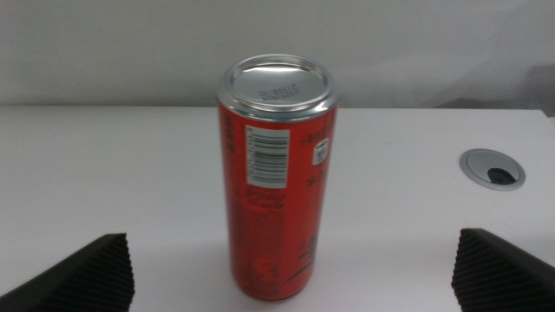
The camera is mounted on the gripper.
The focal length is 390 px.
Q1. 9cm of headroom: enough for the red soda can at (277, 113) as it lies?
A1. No

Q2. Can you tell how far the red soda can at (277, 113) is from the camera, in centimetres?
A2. 15.2cm

